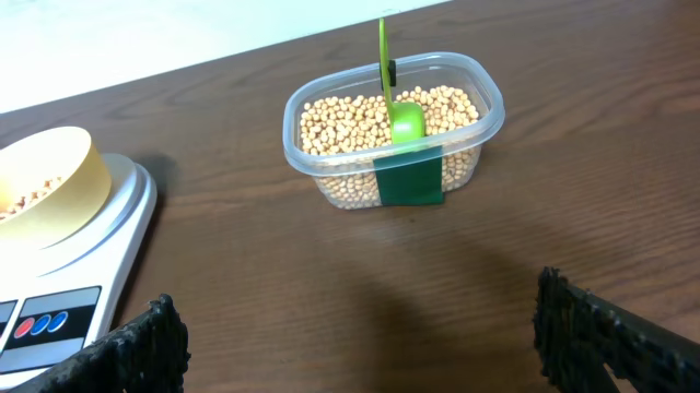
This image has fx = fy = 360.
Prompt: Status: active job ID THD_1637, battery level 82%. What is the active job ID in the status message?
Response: The active job ID is THD_1637.

Prompt: From the camera, how far is the surface at (370, 237)? Round it.
Response: 0.28 m.

Prompt: Say the depth of the point at (45, 179). Round it.
Response: 0.34 m.

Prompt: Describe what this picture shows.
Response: A robot gripper's view of a dark wooden table with a clear plastic tub of small pale beans or grains holding a green scoop, and a scale with a pale yellow container on it at the left.

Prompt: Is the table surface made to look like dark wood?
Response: Yes, it has dark wood grain.

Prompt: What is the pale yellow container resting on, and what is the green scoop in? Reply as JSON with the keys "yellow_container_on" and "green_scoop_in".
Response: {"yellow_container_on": "scale", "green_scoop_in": "clear plastic tub"}

Prompt: I need the actual distance from the point at (45, 179) to the green scoop at (404, 109), not the on-screen one. Round it.
Response: 0.35 m.

